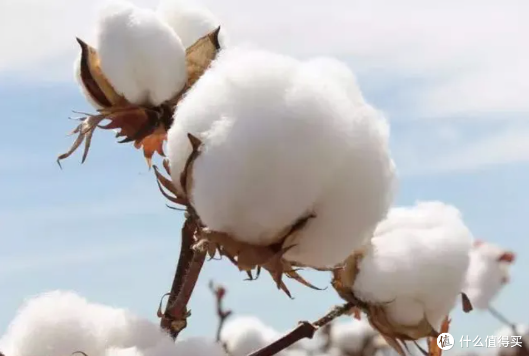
<question>what is distance of the small cotton bud at x=416, y=264 to the camera
Report lengths in cm. Round it.</question>
<answer>Approximately 59cm</answer>
<question>Compared to 12cm, is the small cotton bud at x=416, y=264 wider? Return a boolean.</question>
<answer>False</answer>
